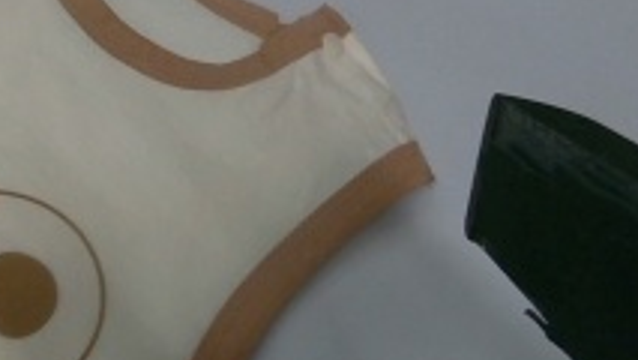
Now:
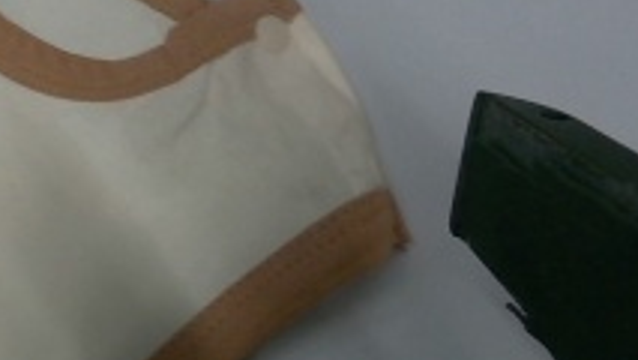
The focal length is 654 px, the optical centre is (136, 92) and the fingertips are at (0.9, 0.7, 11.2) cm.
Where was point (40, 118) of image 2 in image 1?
[172, 103]
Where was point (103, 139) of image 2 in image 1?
[220, 116]
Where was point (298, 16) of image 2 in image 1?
[348, 33]
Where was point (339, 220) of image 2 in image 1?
[384, 164]
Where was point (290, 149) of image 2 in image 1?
[353, 116]
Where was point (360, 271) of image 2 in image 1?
[402, 195]
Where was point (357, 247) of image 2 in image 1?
[396, 181]
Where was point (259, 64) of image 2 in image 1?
[327, 64]
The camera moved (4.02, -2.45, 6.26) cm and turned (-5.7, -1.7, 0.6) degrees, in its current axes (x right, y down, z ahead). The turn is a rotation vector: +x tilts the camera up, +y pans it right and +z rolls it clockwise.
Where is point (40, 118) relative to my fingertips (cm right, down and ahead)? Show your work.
In image 1: (172, 103)
Lens distortion: small
Corrected for the turn = (172, 103) rotated by (5.7, 1.7, -0.6) degrees = (191, 37)
Parallax in x = 191 - 40 = 151 px
Pixels from centre = 191 - 136 = 55 px
Depth = (focal length * move right - pixels from centre * move ahead) / parallax = (654 * 4.02 - 55 * 6.26) / 151 = (2629.08 - 344.3) / 151 = 2284.78 / 151 = 15.1 cm
Right of the camera = (x - centre x) * depth / focal length = (40 - 136) * 15.1 / 654 = -2.2 cm
Down from the camera = (y - centre y) * depth / focal length = (118 - 92) * 15.1 / 654 = 0.6 cm
Offset = (right, down, depth) - fingertips = (-2.2, 0.6, 15.1) - (0.9, 0.7, 11.2) = (-3.1, -0.1, 3.9) cm
Is that point where the fingertips would close? no
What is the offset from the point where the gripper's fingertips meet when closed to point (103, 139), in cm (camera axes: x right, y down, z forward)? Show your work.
In image 1: (220, 116)
Lens distortion: small
Corrected for the turn = (220, 116) rotated by (5.7, 1.7, -0.6) degrees = (240, 50)
Parallax in x = 240 - 103 = 137 px
Pixels from centre = 240 - 136 = 104 px
Depth = (focal length * move right - pixels from centre * move ahead) / parallax = (654 * 4.02 - 104 * 6.26) / 137 = (2629.08 - 651.04) / 137 = 1978.04 / 137 = 14.4 cm
Right of the camera = (x - centre x) * depth / focal length = (103 - 136) * 14.4 / 654 = -0.7 cm
Down from the camera = (y - centre y) * depth / focal length = (139 - 92) * 14.4 / 654 = 1.0 cm
Offset = (right, down, depth) - fingertips = (-0.7, 1.0, 14.4) - (0.9, 0.7, 11.2) = (-1.6, 0.3, 3.2) cm
Is that point where the fingertips would close? no
